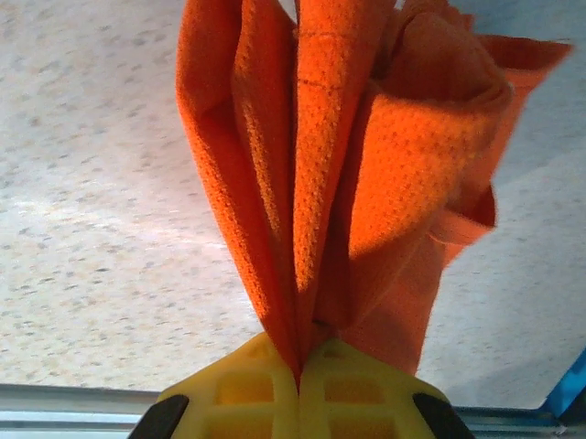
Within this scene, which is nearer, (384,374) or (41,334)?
(384,374)

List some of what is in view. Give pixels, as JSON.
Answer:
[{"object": "t-shirt", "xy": [366, 155]}]

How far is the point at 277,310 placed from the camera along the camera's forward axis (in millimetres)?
79

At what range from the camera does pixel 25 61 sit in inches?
6.47

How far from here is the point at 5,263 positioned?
20.0 centimetres

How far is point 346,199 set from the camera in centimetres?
8.5

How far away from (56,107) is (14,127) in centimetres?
2.3

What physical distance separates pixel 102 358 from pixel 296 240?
0.742 feet

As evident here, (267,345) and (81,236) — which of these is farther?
(81,236)

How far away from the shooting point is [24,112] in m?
0.172

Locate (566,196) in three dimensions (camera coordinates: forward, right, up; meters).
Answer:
(0.285, 0.219, 0.022)

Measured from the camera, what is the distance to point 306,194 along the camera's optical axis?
7.8cm

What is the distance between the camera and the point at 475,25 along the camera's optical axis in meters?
0.209

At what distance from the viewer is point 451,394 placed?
1.183ft

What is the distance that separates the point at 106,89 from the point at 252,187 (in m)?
0.140

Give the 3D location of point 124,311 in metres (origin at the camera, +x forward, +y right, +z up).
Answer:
(0.230, -0.110, -0.057)

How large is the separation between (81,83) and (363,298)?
6.76 inches

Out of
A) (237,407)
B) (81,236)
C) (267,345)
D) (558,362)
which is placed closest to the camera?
(237,407)
